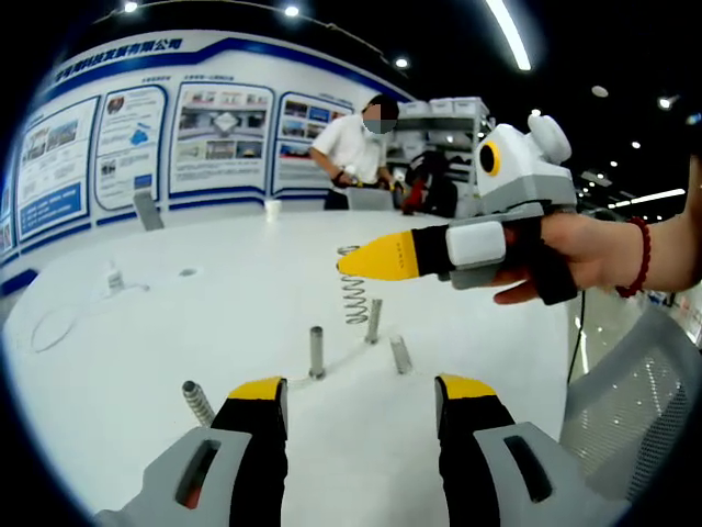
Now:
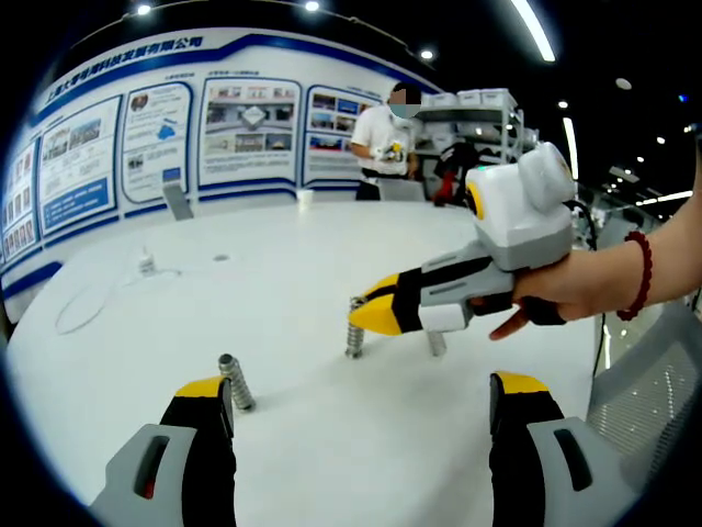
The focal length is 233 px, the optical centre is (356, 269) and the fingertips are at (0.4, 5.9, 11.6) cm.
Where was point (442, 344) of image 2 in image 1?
[407, 361]
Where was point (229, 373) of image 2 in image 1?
[195, 399]
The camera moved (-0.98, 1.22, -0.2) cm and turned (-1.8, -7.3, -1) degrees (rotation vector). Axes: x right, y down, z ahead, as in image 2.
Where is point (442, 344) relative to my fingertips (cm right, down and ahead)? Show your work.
Same point in image 1: (407, 361)
Lens distortion: small
With the camera's turn undone = (407, 361) rotated by (1.8, 7.3, 1) degrees = (437, 357)
Disparity in y = 357 - 344 = 13 px
Pixels from centre = 357 - 269 = 88 px
Depth = (focal length · move down - pixels from centre · move ahead) / disparity = (233 · 1.22 - 88 · (-0.2)) / 13 = (284.26 - (-17.6)) / 13 = 301.86 / 13 = 23.2 cm
Right of the camera ≈ 9.3 cm
Down from the camera ≈ 8.2 cm
Offset = (right, down, depth) - fingertips = (9.3, 8.2, 23.2) - (0.4, 5.9, 11.6) = (8.9, 2.3, 11.6) cm
Between the fingers? no
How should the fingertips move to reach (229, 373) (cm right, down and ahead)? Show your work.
Same point in image 1: (195, 399)
Lens distortion: too large to triangulate
Depth by eye ≈ 13.0 cm
Right of the camera ≈ -8.7 cm
Down from the camera ≈ 7.1 cm
Offset = (right, down, depth) - fingertips = (-8.7, 7.1, 13.0) - (0.4, 5.9, 11.6) = (-9.1, 1.2, 1.4) cm
Between the fingers? no
